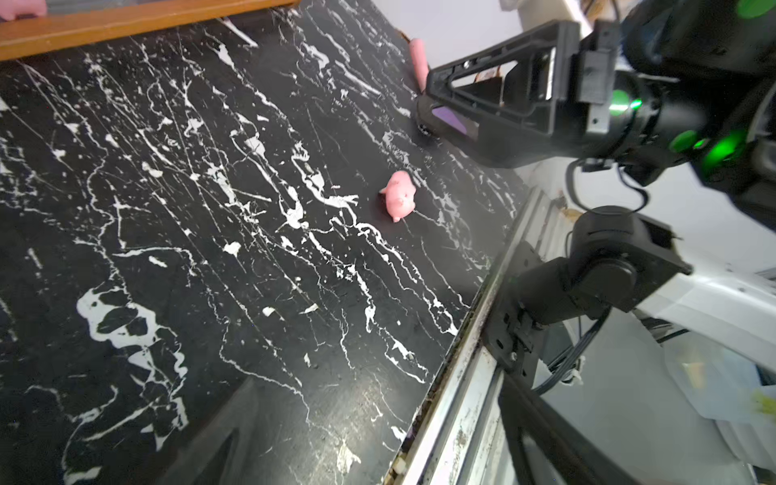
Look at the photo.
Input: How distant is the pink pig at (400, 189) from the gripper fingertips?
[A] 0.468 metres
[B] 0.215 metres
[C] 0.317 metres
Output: [B] 0.215 metres
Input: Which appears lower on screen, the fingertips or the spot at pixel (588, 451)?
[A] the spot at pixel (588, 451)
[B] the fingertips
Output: [A] the spot at pixel (588, 451)
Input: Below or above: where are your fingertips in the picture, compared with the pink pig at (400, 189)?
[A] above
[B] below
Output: [B] below
